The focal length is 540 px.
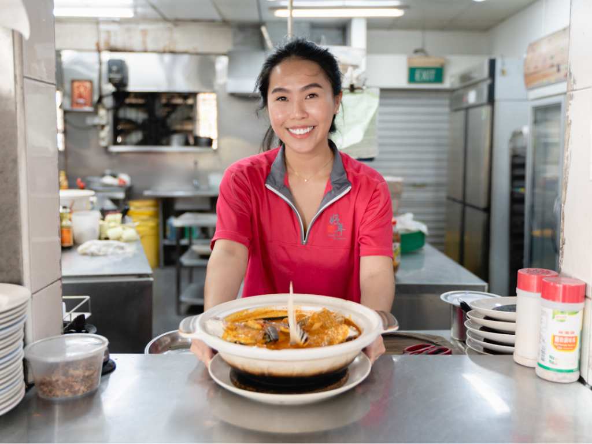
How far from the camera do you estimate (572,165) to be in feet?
4.17

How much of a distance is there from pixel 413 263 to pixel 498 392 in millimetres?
2456

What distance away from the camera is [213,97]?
25.9 feet

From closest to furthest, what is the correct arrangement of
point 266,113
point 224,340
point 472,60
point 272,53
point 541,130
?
point 224,340, point 272,53, point 266,113, point 541,130, point 472,60

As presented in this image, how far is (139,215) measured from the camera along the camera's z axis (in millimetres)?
7555

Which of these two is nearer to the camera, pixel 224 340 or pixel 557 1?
pixel 224 340

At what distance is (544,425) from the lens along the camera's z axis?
3.30 ft

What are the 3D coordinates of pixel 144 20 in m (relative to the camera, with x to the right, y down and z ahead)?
(-2.15, -2.86, 7.68)

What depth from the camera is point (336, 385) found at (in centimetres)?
108

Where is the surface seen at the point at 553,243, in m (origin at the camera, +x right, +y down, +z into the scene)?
(2.35, 0.20, 4.95)

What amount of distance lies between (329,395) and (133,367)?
51 centimetres

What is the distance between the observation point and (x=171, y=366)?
1.25 metres

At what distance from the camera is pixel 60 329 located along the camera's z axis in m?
1.33

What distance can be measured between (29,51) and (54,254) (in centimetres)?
45

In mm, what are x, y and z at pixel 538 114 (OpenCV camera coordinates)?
(2307, -1020, 5145)

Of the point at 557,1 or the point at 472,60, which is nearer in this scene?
the point at 557,1

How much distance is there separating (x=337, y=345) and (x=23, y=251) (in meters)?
0.69

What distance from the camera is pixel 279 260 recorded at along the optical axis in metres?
2.03

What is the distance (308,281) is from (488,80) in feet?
14.8

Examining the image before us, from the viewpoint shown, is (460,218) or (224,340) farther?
(460,218)

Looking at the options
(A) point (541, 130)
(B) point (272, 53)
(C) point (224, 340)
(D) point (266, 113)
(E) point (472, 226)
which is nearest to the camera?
(C) point (224, 340)

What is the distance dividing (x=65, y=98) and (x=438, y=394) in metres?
7.84

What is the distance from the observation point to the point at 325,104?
1.89m
